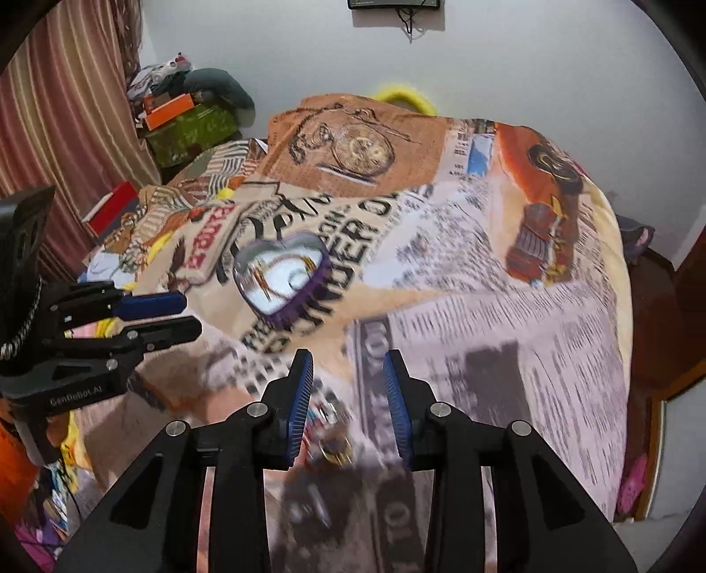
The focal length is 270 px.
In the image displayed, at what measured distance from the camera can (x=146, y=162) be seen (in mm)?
1258

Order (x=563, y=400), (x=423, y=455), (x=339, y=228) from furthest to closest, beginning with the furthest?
(x=339, y=228)
(x=563, y=400)
(x=423, y=455)

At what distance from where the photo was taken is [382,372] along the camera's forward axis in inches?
7.53

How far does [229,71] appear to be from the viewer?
1.139 metres

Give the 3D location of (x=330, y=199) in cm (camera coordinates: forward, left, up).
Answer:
(42.4, 2.2, 14.9)

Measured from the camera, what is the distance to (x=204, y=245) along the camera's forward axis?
0.323m

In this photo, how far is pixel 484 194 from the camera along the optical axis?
1.145 ft

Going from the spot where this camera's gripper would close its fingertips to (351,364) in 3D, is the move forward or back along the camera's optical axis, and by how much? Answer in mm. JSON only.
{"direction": "forward", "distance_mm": 64}

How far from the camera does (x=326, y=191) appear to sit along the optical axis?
48.0cm

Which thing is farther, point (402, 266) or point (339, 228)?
point (339, 228)

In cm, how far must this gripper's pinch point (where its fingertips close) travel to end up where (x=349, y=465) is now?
7.7

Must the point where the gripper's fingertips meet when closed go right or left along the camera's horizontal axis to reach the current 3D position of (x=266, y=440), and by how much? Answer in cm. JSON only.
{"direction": "left", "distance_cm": 2.3}

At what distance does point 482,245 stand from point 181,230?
1.388ft

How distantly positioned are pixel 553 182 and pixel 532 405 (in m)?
0.457

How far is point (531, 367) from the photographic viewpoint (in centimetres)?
19.2

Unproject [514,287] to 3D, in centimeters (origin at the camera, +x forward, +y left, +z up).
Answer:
(24.5, -17.7, 0.5)

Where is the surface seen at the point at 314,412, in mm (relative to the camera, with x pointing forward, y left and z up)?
(178, 20, -85)

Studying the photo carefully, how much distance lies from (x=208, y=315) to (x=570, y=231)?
565 mm

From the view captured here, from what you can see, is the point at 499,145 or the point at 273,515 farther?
the point at 499,145

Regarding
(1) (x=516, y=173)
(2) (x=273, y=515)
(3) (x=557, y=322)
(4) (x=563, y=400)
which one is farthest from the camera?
(1) (x=516, y=173)

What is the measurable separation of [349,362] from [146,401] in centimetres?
21.4

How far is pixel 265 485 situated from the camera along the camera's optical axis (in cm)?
13.8

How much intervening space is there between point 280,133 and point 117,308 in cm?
54.1

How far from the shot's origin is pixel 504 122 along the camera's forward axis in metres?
0.941

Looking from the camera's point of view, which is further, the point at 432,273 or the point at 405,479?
the point at 432,273

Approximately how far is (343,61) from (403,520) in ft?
5.034

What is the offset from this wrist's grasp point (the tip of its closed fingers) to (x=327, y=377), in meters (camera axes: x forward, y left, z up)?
(0.060, 0.013, -0.025)
